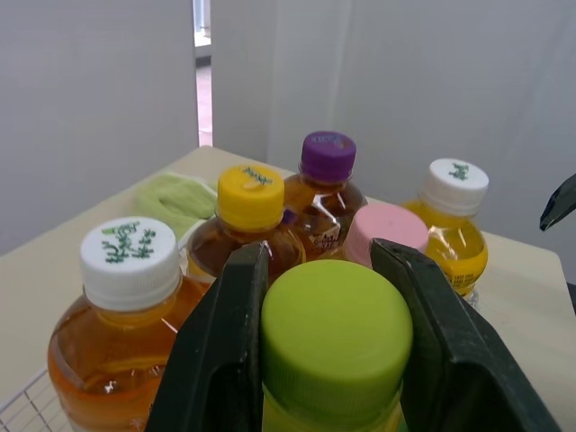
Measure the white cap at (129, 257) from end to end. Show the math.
Actual size ≈ 3.2 cm
Edges: (125, 217), (135, 310)
Apparent size = √((135 − 125)² + (310 − 217)²) = 94 px
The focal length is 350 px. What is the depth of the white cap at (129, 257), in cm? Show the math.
Depth = focal length × actual size / apparent size = 350 × 3.2 / 94 = 11.9 cm
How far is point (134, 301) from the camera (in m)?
0.113
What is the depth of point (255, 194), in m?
0.147
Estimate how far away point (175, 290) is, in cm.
12.4
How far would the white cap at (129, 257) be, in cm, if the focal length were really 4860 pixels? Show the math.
Depth = focal length × actual size / apparent size = 4860 × 3.2 / 94 = 165.4 cm
